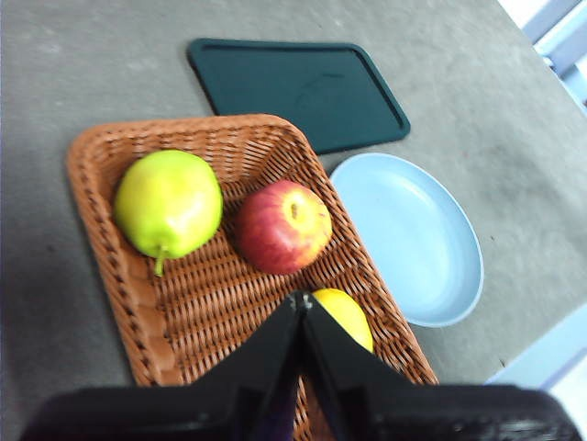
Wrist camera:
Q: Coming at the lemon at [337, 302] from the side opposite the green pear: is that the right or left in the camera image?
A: right
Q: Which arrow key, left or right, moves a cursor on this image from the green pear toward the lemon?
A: right
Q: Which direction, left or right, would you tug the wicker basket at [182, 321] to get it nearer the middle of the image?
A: right
